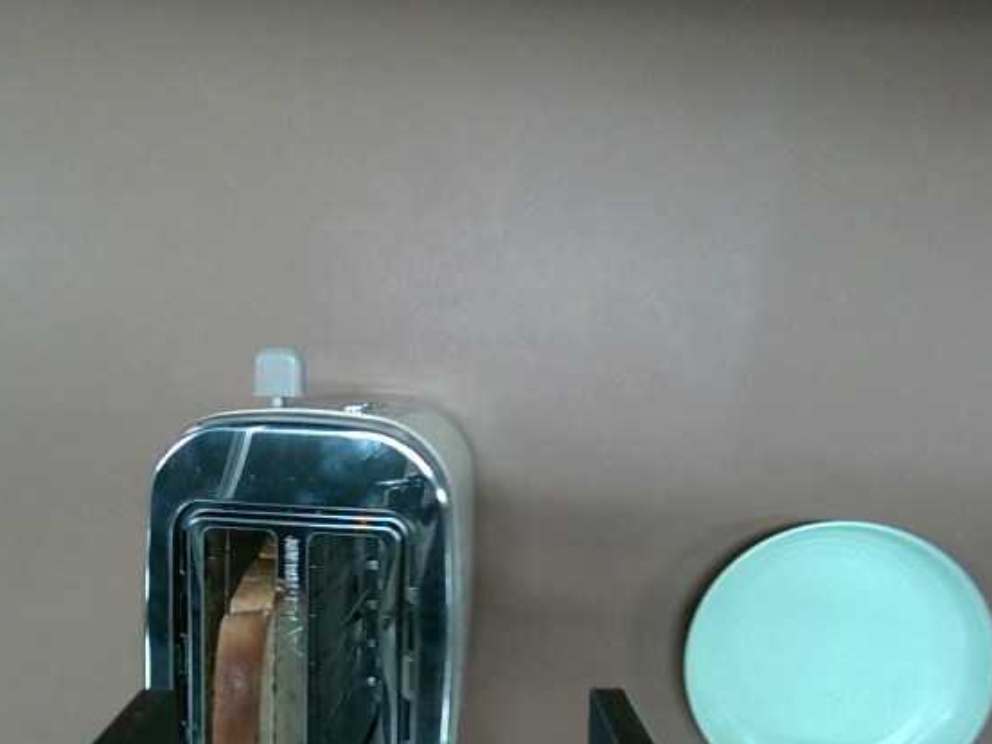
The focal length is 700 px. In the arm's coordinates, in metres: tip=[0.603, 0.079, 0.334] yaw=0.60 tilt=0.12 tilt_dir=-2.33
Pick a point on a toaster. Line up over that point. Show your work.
Toaster: pixel (435, 523)
Going straight down, the gripper lands at: (447, 534)
Gap right in the image: about -0.005 m
Gap up in the image: about 0.006 m
Image right, in the arm's axes = (cos(yaw), sin(yaw)) = (cos(0.60), sin(0.60)) = (0.825, 0.565)
Image up, in the arm's axes = (-sin(yaw), cos(yaw)) = (-0.565, 0.825)
Move = gap right * image right + gap up * image up = -0.005 * (0.825, 0.565) + 0.006 * (-0.565, 0.825) = (-0.008, 0.002) m
New position = tip + move = (0.603, 0.079) + (-0.008, 0.002) = (0.595, 0.081) m
Distance to move = sqrt((-0.008)^2 + 0.002^2) = 0.008 m
Lined up before the move (within 0.02 m)? 0.008 < 0.02, so yes
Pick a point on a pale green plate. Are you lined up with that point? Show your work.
Pale green plate: pixel (840, 662)
Going straight down, the gripper lands at: (447, 534)
Gap right in the image: about 0.257 m
Gap up in the image: about -0.132 m
Image right, in the arm's axes = (cos(yaw), sin(yaw)) = (cos(0.60), sin(0.60)) = (0.825, 0.565)
Image up, in the arm's axes = (-sin(yaw), cos(yaw)) = (-0.565, 0.825)
Move = gap right * image right + gap up * image up = 0.257 * (0.825, 0.565) + (-0.132) * (-0.565, 0.825) = (0.287, 0.036) m
New position = tip + move = (0.603, 0.079) + (0.287, 0.036) = (0.890, 0.115) m
Distance to move = sqrt(0.287^2 + 0.036^2) = 0.289 m
Lined up (within 0.02 m)? 0.289 >= 0.02, so no
